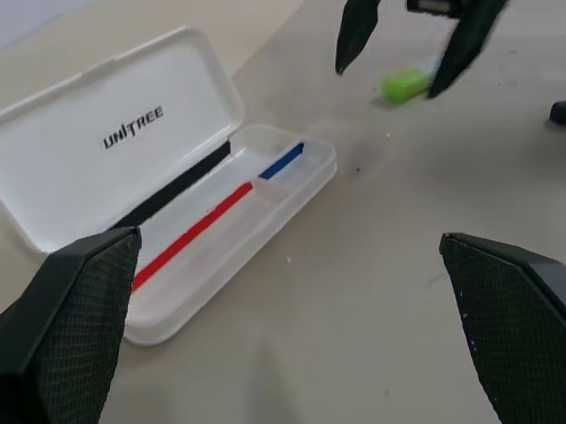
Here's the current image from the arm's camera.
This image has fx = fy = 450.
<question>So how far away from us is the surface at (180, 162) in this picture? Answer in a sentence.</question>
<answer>It's about 31 cm away.</answer>
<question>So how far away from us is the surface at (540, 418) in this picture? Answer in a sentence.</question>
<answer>It's about 7 cm away.</answer>
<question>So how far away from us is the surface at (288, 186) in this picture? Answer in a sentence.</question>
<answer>It's about 31 cm away.</answer>
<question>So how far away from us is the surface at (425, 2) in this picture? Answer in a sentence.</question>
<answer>It's about 28 cm away.</answer>
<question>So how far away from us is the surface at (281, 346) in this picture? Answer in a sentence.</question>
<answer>It's about 22 cm away.</answer>
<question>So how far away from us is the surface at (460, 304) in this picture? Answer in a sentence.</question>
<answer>It's about 10 cm away.</answer>
